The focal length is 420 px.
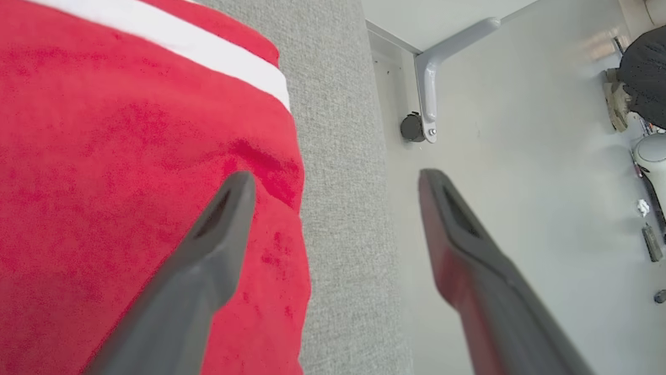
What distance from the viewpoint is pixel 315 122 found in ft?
0.698

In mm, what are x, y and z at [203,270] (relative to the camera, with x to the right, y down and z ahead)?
(-24, 16, 79)

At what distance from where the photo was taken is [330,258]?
20.4cm

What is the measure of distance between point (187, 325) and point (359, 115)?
0.628 ft

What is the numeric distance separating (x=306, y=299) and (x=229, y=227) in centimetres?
10.5

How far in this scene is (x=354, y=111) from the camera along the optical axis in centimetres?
24.4

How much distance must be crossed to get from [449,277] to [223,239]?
4.7cm

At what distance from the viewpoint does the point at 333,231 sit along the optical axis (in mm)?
208

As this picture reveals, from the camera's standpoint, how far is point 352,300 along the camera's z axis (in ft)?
0.688

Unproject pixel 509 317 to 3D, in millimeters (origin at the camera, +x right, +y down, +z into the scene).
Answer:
(30, 22, 74)

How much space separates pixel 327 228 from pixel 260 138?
0.195 ft

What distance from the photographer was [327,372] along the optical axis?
192mm

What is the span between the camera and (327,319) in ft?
0.643

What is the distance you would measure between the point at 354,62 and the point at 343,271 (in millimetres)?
128

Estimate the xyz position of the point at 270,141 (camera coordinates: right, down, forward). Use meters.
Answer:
(-0.027, -0.019, 0.175)

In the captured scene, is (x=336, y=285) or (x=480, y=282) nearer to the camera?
(x=480, y=282)

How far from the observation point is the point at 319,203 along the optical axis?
0.204m

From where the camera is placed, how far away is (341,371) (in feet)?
0.647

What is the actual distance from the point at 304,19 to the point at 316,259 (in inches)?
5.04
